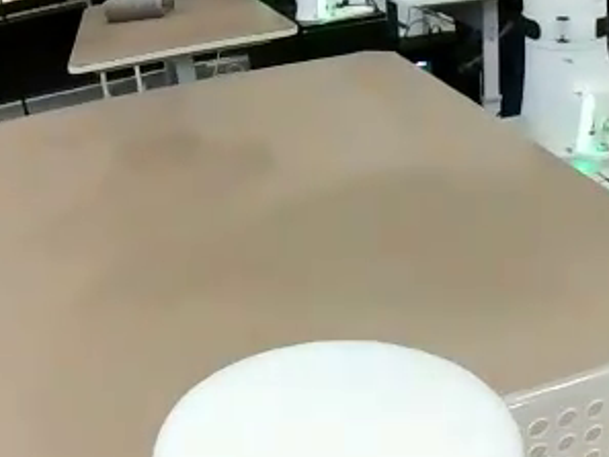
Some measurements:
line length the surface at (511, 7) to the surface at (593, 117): 1584 mm.
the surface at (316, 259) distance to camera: 512 mm.
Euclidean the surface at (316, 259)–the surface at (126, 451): 208 mm.
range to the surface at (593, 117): 911 mm.
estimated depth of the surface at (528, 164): 617 mm.
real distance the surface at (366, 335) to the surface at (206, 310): 108 mm.
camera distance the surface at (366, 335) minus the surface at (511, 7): -1922 mm.
